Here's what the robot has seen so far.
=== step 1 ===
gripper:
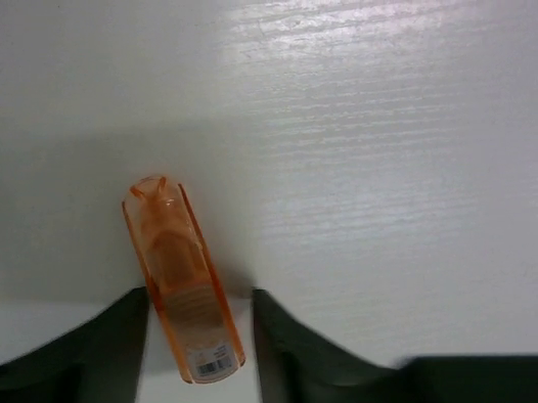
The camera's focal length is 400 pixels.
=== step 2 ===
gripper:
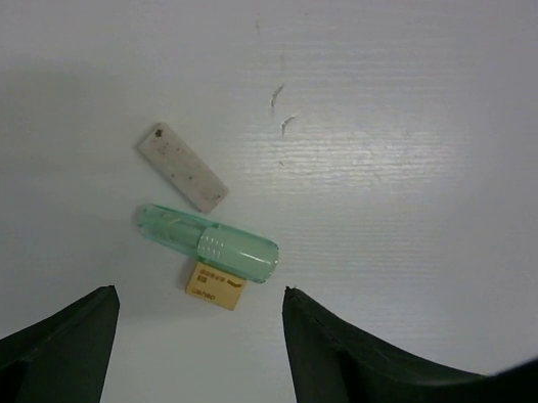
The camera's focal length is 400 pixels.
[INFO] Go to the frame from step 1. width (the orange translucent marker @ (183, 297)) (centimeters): 2.2
